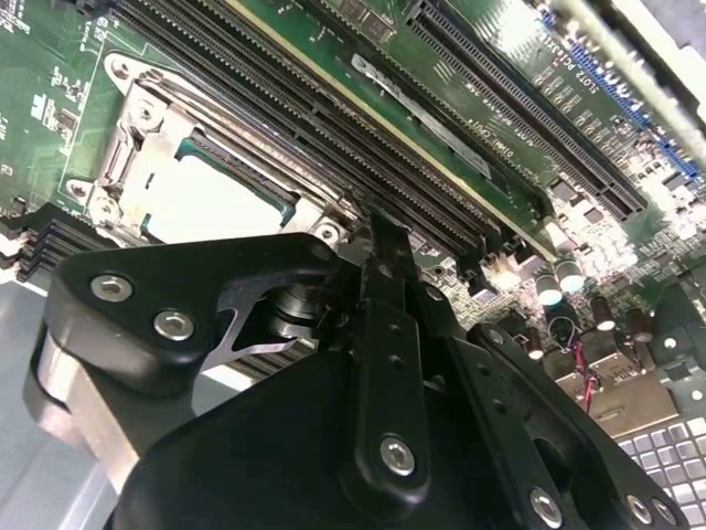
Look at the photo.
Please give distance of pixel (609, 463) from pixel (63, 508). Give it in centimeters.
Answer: 18.4 centimeters
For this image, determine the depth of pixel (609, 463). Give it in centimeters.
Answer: 8.3 centimeters
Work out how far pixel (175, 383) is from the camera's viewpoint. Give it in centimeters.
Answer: 7.0 centimeters
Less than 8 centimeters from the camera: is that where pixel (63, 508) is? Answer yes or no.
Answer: no
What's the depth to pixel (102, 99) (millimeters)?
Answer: 141 millimeters
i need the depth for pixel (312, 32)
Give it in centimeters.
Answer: 10.1 centimeters
